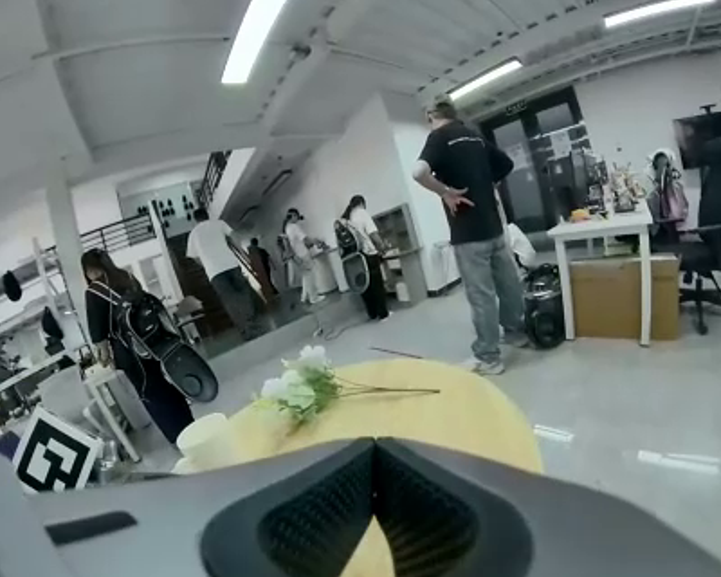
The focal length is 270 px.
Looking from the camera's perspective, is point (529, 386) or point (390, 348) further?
point (390, 348)

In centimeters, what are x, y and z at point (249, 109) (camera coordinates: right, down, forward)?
(-130.9, -210.5, 280.7)

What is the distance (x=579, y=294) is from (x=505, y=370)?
0.698 m

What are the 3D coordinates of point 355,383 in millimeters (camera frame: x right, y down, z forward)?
(-10, 191, 530)

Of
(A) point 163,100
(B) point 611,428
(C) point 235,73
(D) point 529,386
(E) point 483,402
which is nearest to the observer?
(E) point 483,402

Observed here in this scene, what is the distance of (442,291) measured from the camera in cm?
355.4

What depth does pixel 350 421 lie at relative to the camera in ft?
1.381

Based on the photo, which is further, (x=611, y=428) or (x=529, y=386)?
(x=529, y=386)

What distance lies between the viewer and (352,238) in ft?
9.938

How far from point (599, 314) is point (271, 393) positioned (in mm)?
1916

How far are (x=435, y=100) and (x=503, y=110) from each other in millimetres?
3754

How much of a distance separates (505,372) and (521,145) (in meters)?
4.474

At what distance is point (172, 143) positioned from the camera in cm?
260.7

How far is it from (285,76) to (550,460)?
3650 mm

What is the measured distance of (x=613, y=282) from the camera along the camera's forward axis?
126.5cm

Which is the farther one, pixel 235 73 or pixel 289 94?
pixel 289 94

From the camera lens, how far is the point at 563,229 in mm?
1428

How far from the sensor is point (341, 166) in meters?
4.085

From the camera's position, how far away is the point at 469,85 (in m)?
2.634

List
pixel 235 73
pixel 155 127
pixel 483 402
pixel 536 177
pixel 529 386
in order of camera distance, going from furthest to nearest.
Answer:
pixel 536 177
pixel 155 127
pixel 235 73
pixel 529 386
pixel 483 402

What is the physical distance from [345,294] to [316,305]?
462mm

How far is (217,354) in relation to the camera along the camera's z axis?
118.45 inches

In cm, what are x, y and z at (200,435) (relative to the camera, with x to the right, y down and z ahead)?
(-23.2, 20.6, 33.1)
